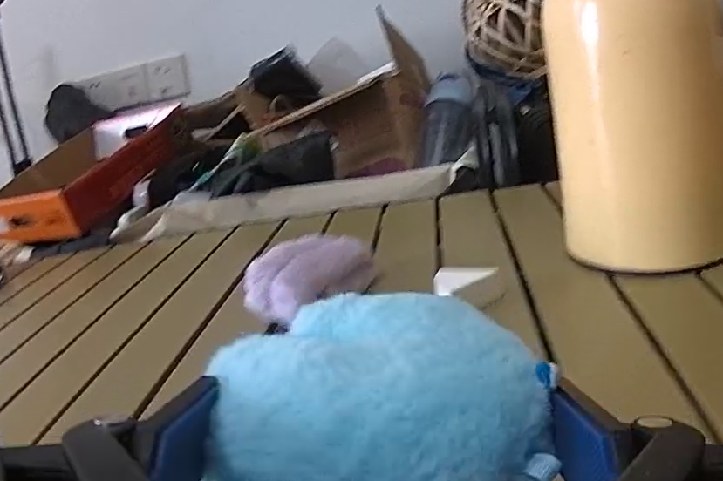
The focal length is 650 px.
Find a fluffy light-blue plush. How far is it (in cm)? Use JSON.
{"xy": [375, 418], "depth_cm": 11.4}
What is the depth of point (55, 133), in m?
1.225
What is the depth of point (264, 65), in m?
1.106
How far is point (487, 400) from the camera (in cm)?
11.9
